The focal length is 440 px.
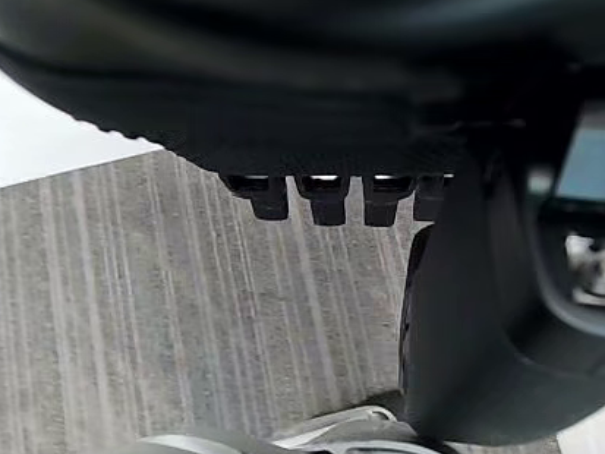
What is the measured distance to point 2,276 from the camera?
68.1 cm

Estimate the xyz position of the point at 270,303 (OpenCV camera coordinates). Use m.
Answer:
(-0.044, 0.107, 0.607)

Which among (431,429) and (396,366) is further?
(396,366)

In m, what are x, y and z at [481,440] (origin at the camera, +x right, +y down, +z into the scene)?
(0.035, 0.041, 0.078)

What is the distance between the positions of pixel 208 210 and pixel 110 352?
0.242 meters

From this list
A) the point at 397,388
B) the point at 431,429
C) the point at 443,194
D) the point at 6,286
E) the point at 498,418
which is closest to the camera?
the point at 498,418

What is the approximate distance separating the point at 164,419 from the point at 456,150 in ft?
2.022

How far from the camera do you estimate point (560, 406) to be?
54 mm

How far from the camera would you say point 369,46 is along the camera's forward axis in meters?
0.047

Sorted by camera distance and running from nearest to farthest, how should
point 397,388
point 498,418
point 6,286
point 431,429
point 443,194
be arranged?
point 498,418
point 431,429
point 443,194
point 397,388
point 6,286

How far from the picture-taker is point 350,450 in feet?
0.326

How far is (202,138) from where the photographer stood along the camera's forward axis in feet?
0.230

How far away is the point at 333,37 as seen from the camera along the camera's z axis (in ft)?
0.155

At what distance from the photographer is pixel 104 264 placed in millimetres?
664

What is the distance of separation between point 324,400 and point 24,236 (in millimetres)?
505

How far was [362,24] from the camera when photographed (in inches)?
1.79

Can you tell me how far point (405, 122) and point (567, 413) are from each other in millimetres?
47

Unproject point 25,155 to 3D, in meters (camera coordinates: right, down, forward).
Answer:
(-0.397, -0.098, 0.702)

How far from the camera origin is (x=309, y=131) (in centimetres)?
6.3

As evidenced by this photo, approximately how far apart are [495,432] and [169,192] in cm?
66.7

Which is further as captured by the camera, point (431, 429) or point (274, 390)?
point (274, 390)

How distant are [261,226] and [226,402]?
0.250 m

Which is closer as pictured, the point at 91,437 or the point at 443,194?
the point at 443,194
